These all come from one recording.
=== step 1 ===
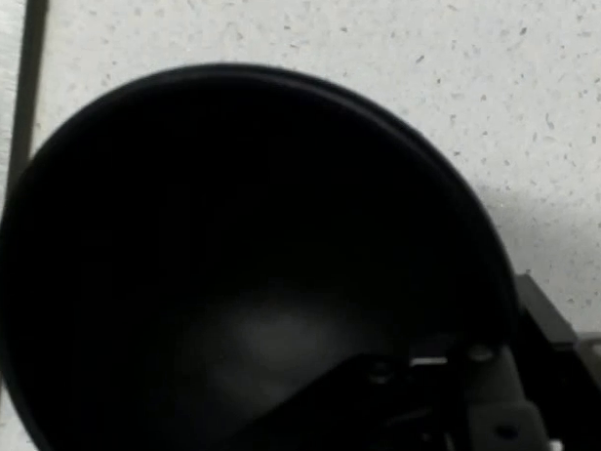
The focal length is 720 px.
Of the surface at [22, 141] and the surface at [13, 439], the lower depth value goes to the surface at [22, 141].
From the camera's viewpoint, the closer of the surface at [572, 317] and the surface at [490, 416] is the surface at [490, 416].
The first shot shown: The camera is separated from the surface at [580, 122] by 27.4 centimetres.
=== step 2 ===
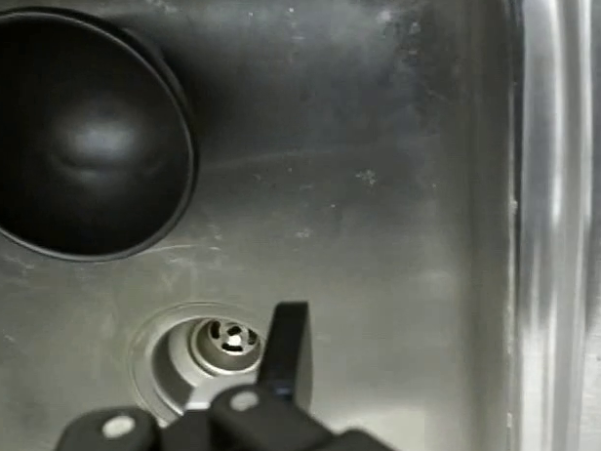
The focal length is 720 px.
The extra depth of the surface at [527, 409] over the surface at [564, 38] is 6.6 centimetres.
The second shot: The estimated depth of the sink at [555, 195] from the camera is 25.1 centimetres.
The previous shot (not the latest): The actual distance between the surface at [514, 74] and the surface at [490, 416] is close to 19.6 centimetres.
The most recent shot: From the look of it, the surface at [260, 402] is 11.6 centimetres from the camera.
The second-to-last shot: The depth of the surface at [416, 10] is 26.2 centimetres.
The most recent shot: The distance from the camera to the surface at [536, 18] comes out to 22.6 centimetres.
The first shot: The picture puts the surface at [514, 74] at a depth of 26.8 centimetres.
